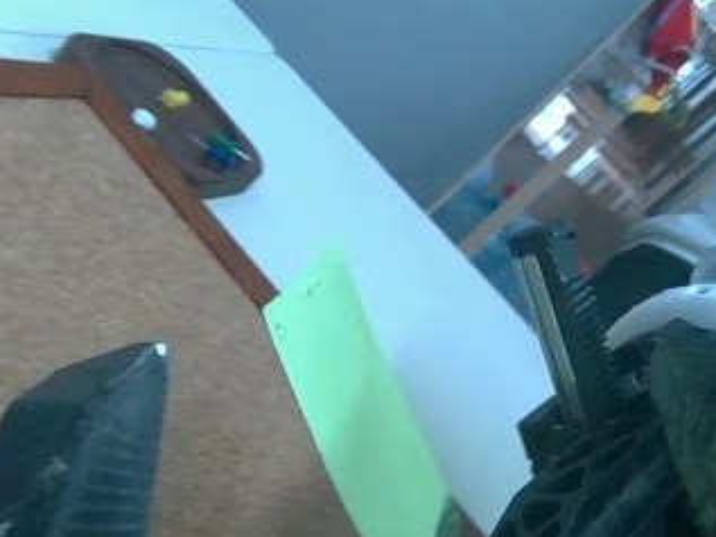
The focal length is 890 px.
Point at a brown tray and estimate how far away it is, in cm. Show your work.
Position in the image: (141, 71)
Endpoints: (92, 34), (248, 185)
Size in pixels = √((248 − 92)² + (185 − 34)²) = 217 px
True size ≈ 10.2 cm
Distance from the camera = focal length × true size / size in pixels = 890 × 10.2 / 217 = 41.8 cm
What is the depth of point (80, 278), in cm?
26.9
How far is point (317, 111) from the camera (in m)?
0.74
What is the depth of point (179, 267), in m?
0.32
